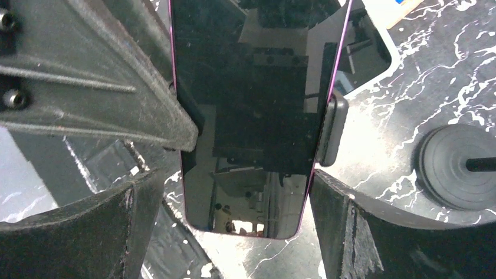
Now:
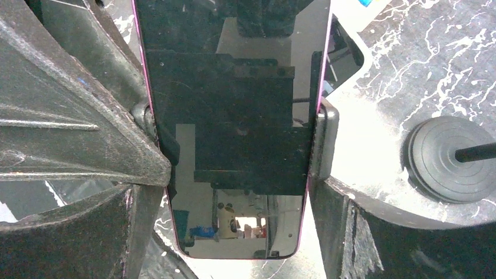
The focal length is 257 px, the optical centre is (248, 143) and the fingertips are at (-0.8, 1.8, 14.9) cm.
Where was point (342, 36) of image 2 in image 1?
[364, 28]
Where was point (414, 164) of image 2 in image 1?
[424, 168]
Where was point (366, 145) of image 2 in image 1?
[379, 144]
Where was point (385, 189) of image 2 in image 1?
[391, 188]
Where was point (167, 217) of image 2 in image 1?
[180, 191]
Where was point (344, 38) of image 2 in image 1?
[368, 31]
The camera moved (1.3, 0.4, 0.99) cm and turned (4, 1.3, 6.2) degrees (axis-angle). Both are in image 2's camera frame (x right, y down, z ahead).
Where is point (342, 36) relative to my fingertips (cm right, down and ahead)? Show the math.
In image 1: (364, 28)
Lens distortion: small
Corrected for the turn = (364, 28) rotated by (-4, -1.3, -6.2) degrees = (342, 39)
Disparity in y = 39 - 36 = 3 px, too small to triangulate
Depth ≈ 24.9 cm
Right of the camera ≈ 9.2 cm
Down from the camera ≈ -10.5 cm
From the fingertips = (right, down, depth) - fingertips = (9.2, -10.5, 24.9) - (-0.8, 1.8, 14.9) = (10.0, -12.3, 10.0) cm
Between the fingers? no
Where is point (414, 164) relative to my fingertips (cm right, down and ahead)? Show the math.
In image 1: (424, 168)
Lens distortion: small
Corrected for the turn = (424, 168) rotated by (-4, -1.3, -6.2) degrees = (419, 167)
Disparity in x = 419 - 414 = 5 px, too small to triangulate
Depth ≈ 31.2 cm
Right of the camera ≈ 20.5 cm
Down from the camera ≈ 2.5 cm
From the fingertips = (right, down, depth) - fingertips = (20.5, 2.5, 31.2) - (-0.8, 1.8, 14.9) = (21.3, 0.7, 16.3) cm
Between the fingers? no
